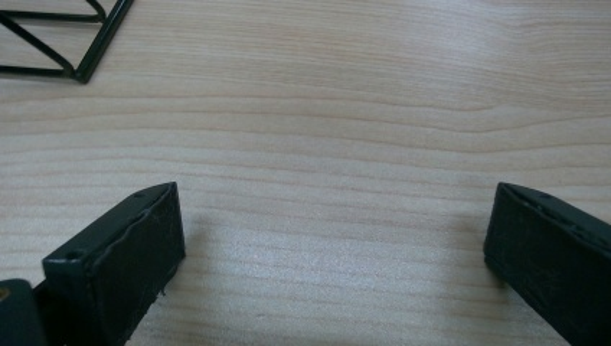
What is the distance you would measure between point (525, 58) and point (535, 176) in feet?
0.188

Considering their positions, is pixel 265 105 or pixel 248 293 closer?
pixel 248 293

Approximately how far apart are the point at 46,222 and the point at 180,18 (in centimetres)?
10.2

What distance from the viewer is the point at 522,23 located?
141 millimetres

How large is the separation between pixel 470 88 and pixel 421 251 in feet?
0.233

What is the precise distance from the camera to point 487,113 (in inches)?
4.67

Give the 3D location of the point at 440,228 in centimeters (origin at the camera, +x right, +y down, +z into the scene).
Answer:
(4.3, 1.8, 9.9)

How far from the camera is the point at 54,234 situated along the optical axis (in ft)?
0.326

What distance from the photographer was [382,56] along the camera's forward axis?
0.132 metres

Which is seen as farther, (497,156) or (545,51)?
(545,51)

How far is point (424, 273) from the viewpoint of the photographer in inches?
3.65

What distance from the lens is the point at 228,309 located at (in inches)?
3.50

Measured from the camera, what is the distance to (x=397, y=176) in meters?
0.107

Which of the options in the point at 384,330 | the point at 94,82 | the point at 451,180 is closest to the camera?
the point at 384,330

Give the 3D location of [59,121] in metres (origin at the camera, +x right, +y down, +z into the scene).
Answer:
(-0.094, -0.019, 0.119)

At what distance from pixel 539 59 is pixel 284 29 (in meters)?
0.110

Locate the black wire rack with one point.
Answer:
(64, 43)

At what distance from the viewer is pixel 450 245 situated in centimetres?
9.6
